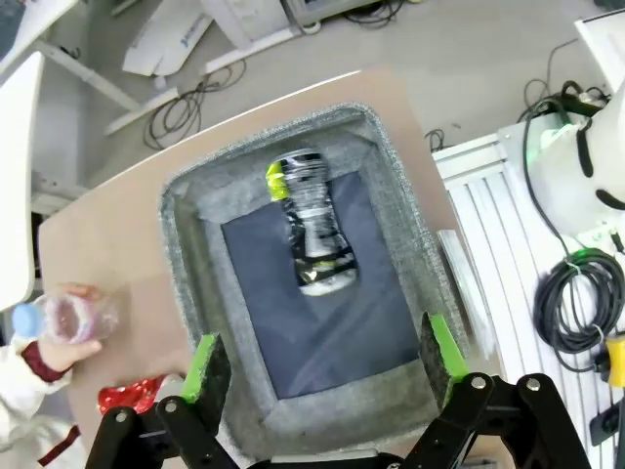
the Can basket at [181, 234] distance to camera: 328 millimetres
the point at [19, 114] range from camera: 552 millimetres
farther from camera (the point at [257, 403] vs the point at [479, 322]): the point at [257, 403]
